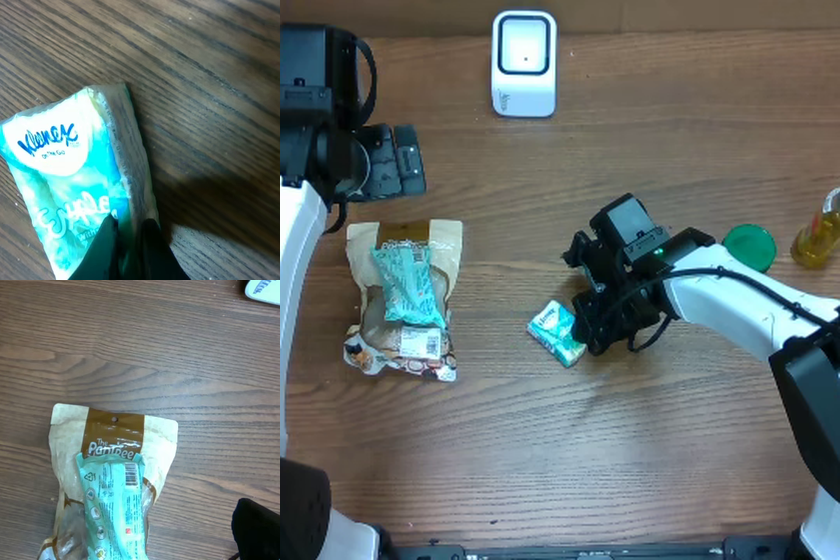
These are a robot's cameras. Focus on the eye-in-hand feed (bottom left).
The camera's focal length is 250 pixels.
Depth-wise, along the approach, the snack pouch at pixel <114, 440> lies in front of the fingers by 0.18 m.
